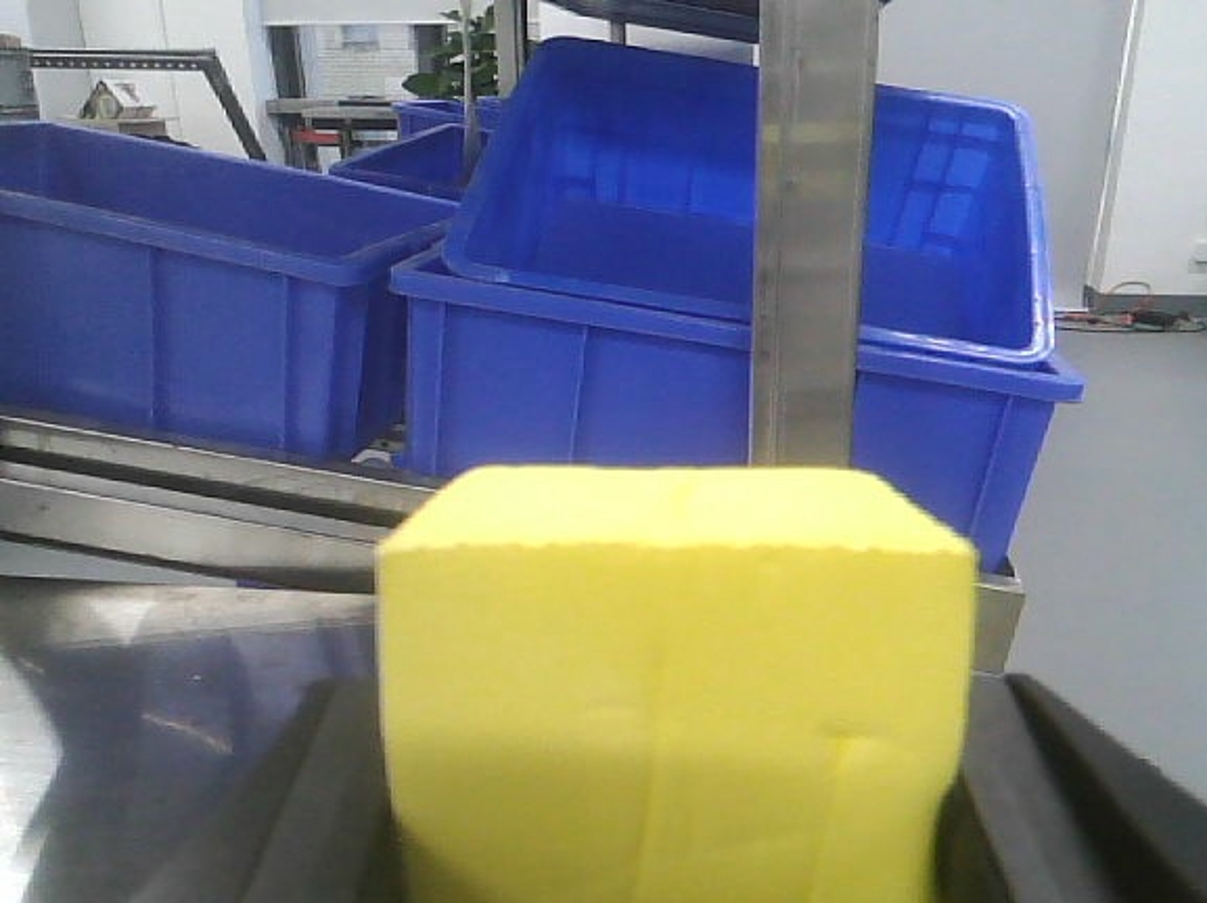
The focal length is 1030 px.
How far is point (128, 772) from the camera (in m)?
0.517
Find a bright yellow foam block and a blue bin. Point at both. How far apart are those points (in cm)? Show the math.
Bright yellow foam block: pixel (676, 688), depth ≈ 9.0 cm
Blue bin: pixel (197, 293), depth ≈ 72.9 cm
Offset in the image plane ≈ 35.9 cm
Depth offset = 72.9 - 9.0 = 63.9 cm
Total distance = √(offset in the image plane² + depth offset²) = √(35.9² + 63.9²) = 73.3 cm
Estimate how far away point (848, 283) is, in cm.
60.8
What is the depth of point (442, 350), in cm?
72.8
